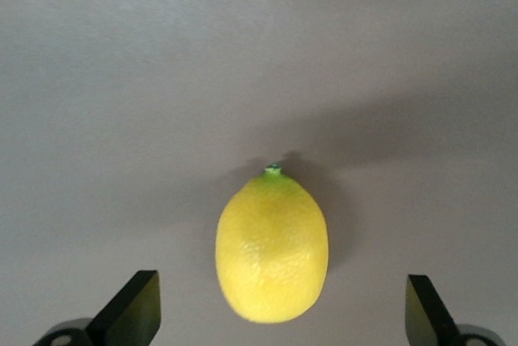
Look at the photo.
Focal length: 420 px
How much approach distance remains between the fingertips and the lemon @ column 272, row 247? 0.04 m
